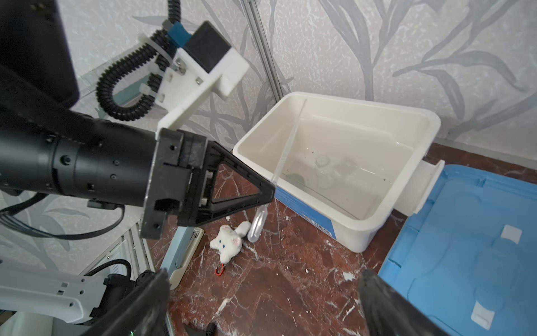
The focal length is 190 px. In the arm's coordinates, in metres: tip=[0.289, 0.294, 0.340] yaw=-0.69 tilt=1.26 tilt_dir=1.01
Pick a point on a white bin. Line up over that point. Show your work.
White bin: pixel (373, 138)
Where the gripper would land: below the picture
Gap right in the picture ≈ 0.177 m
Gap up in the picture ≈ 0.296 m
Picture right, in the arm's axes = (cos(yaw), sin(yaw)) = (cos(-0.69), sin(-0.69)) = (0.771, -0.637)
Picture up, in the arm's axes = (-sin(yaw), cos(yaw)) = (0.637, 0.771)
Move = gap right · picture right + gap up · picture up = 0.177 · (0.771, -0.637) + 0.296 · (0.637, 0.771) = (0.325, 0.115) m
Target = tip + move = (0.289, 0.294) + (0.325, 0.115) = (0.614, 0.409) m
Length of the move = √(0.325² + 0.115²) = 0.345 m
Lined up before moving (within 0.02 m)? 0.345 ≥ 0.02, so no
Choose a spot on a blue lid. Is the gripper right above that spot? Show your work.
Blue lid: pixel (459, 265)
Where the gripper would land: below the picture
Gap right in the picture ≈ 0.225 m
Gap up in the picture ≈ 0.078 m
Picture right, in the arm's axes = (cos(yaw), sin(yaw)) = (cos(-0.69), sin(-0.69)) = (0.771, -0.637)
Picture up, in the arm's axes = (-sin(yaw), cos(yaw)) = (0.637, 0.771)
Move = gap right · picture right + gap up · picture up = 0.225 · (0.771, -0.637) + 0.078 · (0.637, 0.771) = (0.223, -0.083) m
Target = tip + move = (0.289, 0.294) + (0.223, -0.083) = (0.512, 0.211) m
Length of the move = √(0.223² + (-0.083)²) = 0.238 m
Lined up (within 0.02 m)? 0.238 ≥ 0.02, so no
